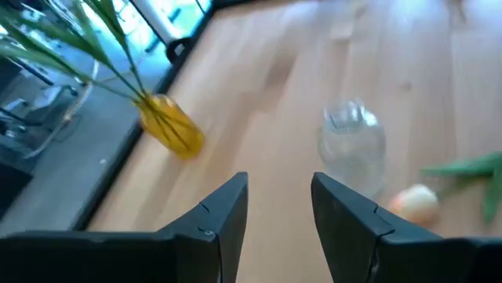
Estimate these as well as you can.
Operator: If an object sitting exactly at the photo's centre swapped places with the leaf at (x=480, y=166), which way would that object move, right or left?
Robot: right
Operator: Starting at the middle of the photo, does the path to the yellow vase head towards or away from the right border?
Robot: away from
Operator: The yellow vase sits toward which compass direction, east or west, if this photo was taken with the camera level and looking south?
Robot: east
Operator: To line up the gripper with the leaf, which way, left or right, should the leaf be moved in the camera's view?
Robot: left
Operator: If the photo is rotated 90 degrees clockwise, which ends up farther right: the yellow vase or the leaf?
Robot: the yellow vase
